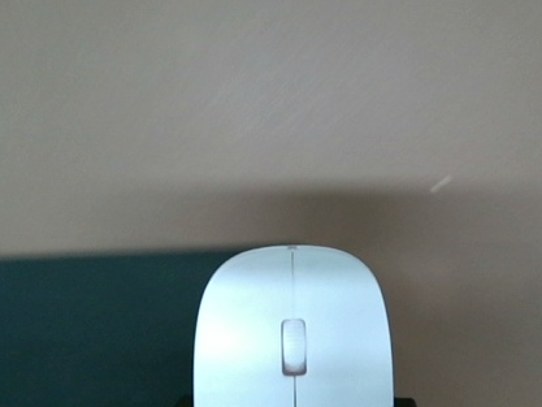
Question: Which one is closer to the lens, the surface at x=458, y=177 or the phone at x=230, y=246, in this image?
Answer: phone not visible

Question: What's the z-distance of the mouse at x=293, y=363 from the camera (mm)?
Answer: 136

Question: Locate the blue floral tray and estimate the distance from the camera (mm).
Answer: blue floral tray not found

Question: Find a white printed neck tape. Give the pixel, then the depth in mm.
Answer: not visible

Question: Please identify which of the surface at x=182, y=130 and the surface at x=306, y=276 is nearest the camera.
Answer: surface at x=306, y=276

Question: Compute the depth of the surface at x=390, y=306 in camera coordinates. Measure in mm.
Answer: 225

